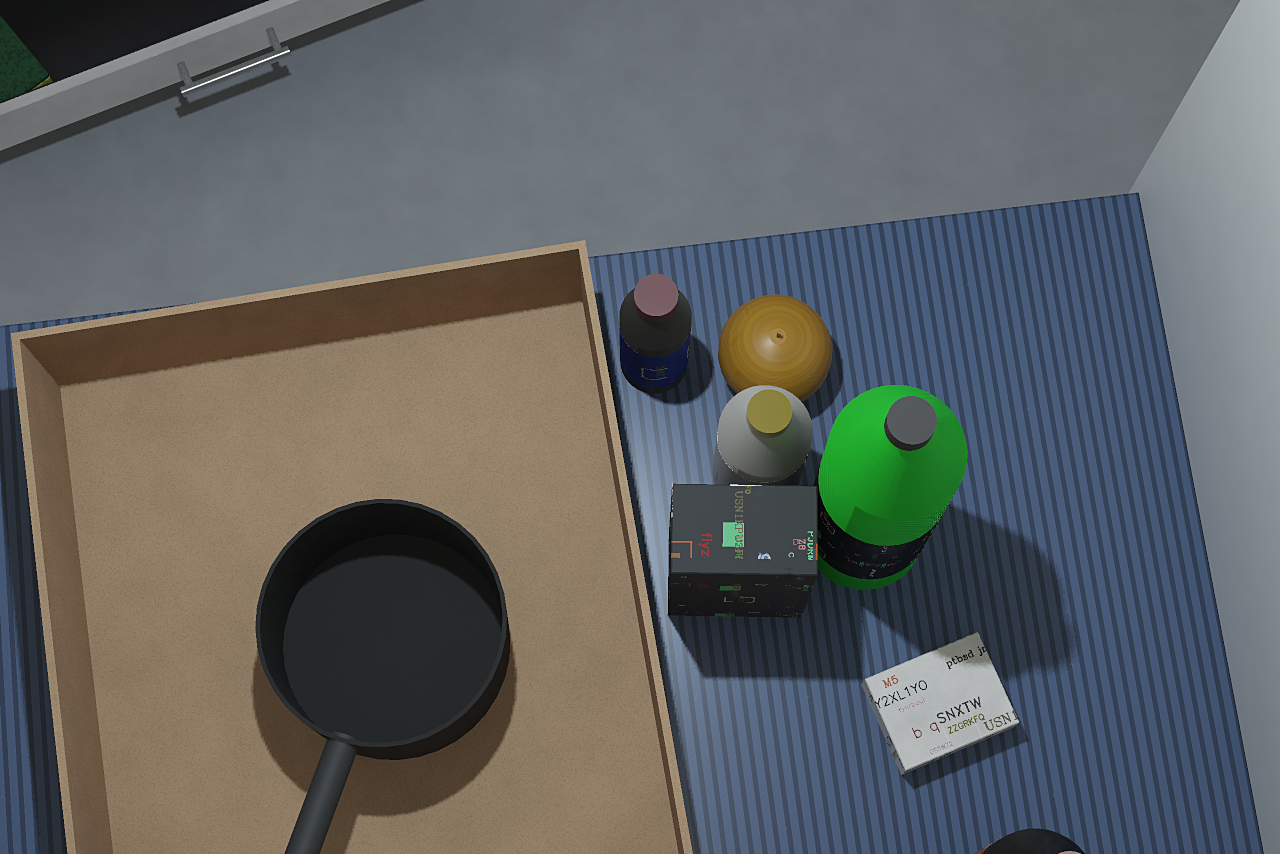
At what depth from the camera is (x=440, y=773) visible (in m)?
1.652

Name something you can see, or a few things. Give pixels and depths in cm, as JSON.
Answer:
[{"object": "box", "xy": [939, 703], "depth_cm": 164.0}]

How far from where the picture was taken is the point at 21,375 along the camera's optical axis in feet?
5.263

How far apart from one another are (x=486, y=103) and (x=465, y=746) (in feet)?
3.423

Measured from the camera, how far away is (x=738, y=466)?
5.216 feet

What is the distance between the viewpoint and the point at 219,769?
1.653m

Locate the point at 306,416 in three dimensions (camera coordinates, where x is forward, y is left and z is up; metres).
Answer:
(1.718, 0.244, 0.008)

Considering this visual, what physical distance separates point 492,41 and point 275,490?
0.967m

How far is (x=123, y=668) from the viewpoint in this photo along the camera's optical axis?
1.671 m

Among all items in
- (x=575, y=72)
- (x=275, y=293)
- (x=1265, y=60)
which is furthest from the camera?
(x=575, y=72)

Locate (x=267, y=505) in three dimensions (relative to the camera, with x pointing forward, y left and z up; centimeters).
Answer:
(170.1, 27.0, -5.7)

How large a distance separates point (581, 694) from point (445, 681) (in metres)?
0.097

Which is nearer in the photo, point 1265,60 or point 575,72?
point 1265,60

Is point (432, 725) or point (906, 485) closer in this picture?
point (906, 485)

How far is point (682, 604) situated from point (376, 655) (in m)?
0.223

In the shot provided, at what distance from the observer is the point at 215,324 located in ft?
5.417

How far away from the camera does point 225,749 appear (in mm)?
1656

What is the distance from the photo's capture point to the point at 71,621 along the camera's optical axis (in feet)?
5.338
